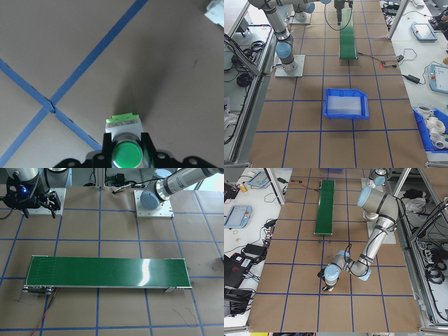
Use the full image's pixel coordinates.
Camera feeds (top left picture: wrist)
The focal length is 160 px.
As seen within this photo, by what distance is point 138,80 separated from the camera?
0.19 metres

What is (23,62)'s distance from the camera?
0.638 feet

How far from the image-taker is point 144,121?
19.8 centimetres

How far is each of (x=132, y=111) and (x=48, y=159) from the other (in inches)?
4.92

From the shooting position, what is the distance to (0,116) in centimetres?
20.6

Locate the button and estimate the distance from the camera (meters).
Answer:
(124, 140), 0.139 meters

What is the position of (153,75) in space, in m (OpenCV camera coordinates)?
(0.049, -0.010, 0.189)

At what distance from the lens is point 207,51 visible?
182 mm

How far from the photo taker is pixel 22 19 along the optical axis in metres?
0.19

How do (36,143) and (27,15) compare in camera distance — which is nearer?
(27,15)

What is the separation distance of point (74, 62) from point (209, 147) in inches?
7.63

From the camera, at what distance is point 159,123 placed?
0.20m

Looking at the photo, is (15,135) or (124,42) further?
(15,135)

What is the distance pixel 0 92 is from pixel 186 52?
0.23 metres

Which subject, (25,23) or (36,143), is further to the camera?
(36,143)

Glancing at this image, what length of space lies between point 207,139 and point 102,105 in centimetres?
13.5

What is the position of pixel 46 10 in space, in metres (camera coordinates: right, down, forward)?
(-0.074, -0.083, 0.184)

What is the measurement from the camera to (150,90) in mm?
192
